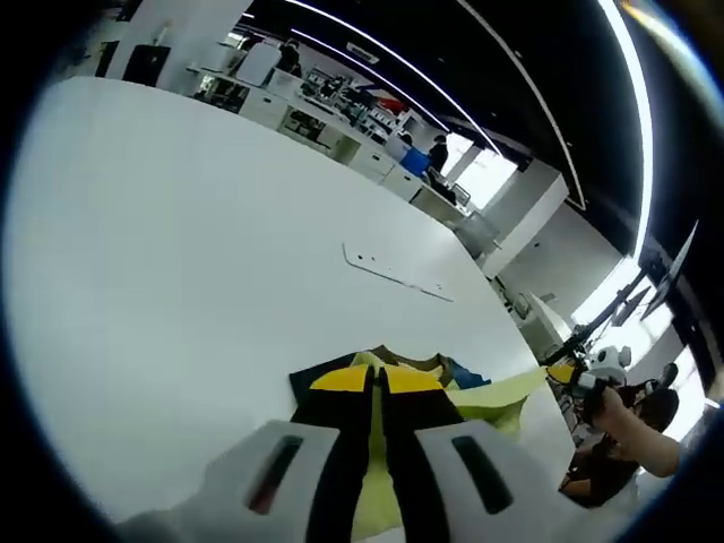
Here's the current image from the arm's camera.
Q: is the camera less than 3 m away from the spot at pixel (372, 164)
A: yep
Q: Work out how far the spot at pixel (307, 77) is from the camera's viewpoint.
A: 4.62 m
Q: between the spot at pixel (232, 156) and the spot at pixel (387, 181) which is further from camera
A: the spot at pixel (387, 181)
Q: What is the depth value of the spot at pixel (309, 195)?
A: 0.49 m
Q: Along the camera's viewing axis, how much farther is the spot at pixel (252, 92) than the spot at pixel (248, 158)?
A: 0.94 m
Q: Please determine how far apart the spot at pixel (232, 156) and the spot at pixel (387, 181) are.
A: 2.03 m
